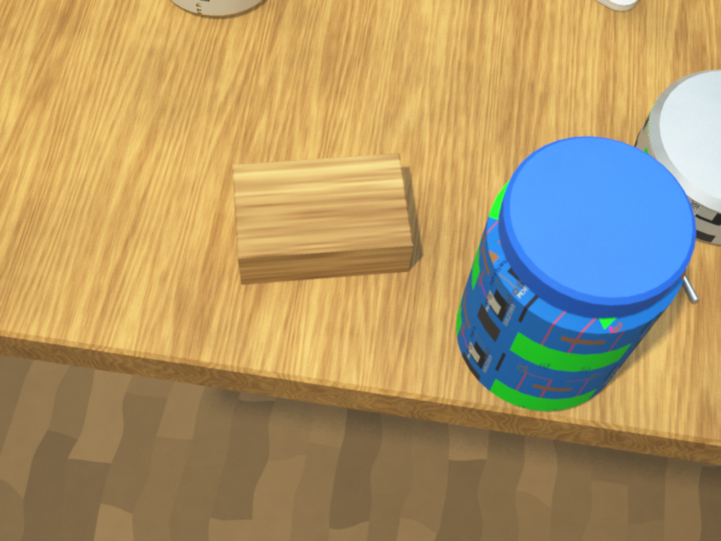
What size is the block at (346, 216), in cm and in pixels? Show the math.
Real span ≈ 7.8 cm
Opposite edges: (236, 224), (408, 212)
Span in the image = √((408 − 236)² + (224 − 212)²) = 172 px
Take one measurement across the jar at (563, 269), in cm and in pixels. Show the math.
Real span ≈ 7.3 cm
Opposite edges: (488, 214), (648, 330)
Span in the image = √((648 − 488)² + (330 − 214)²) = 198 px
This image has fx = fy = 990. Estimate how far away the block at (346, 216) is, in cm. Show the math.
Distance = focal length × real span / span in the image = 990 × 7.8 / 172 = 44.9 cm
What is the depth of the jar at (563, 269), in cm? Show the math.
Distance = focal length × real span / span in the image = 990 × 7.3 / 198 = 36.5 cm
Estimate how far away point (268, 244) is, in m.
0.438
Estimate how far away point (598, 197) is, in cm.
35.6
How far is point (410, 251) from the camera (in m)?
0.446
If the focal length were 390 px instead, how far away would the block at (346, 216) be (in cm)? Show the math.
Distance = focal length × real span / span in the image = 390 × 7.8 / 172 = 17.7 cm
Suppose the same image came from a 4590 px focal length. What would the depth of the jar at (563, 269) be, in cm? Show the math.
Distance = focal length × real span / span in the image = 4590 × 7.3 / 198 = 169.2 cm
